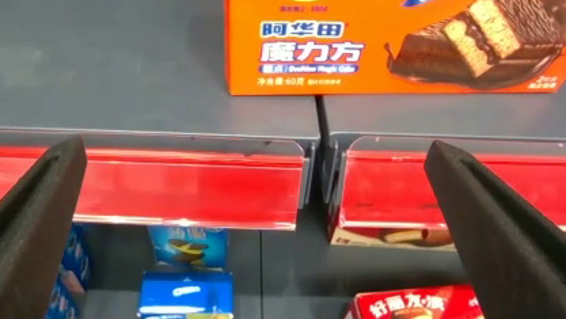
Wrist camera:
Q: Of the two, the point at (198,2) and the orange box @ (435,4), which one is farther back?
A: the point at (198,2)
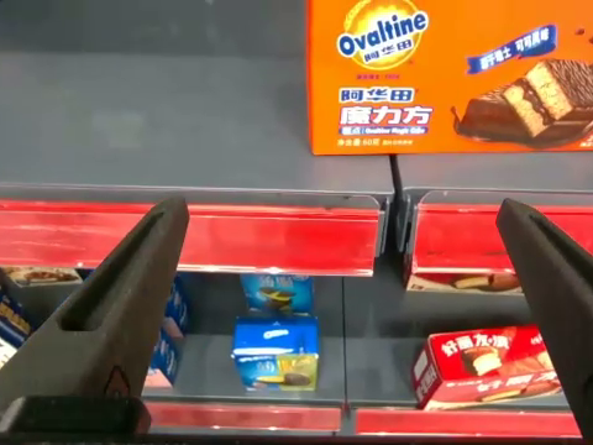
Q: Of the two, the orange chocolate box @ (486,74) and the point at (538,226), which one is farther back?
A: the orange chocolate box @ (486,74)
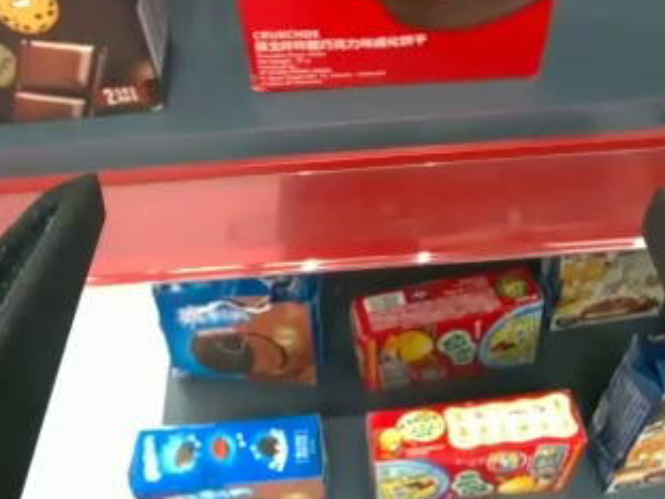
Q: Of the two, the point at (160,459) and the point at (329,11), which one is farther back?
A: the point at (160,459)
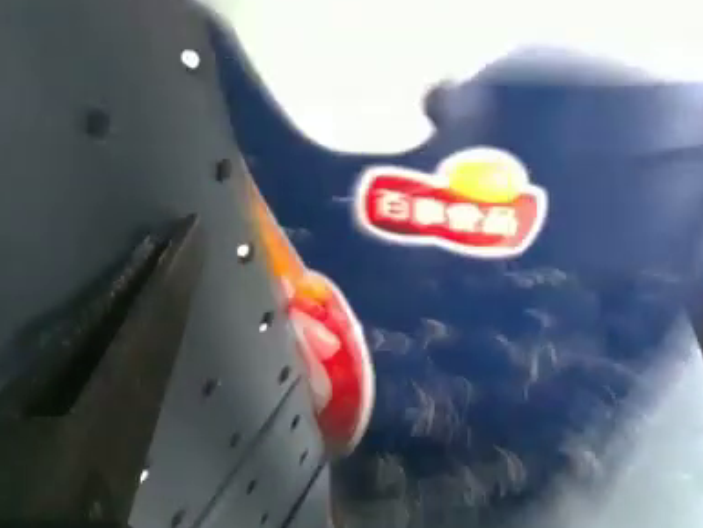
Q: Of the two, the point at (241,340) and the point at (62,161), which one is farther back?
A: the point at (241,340)
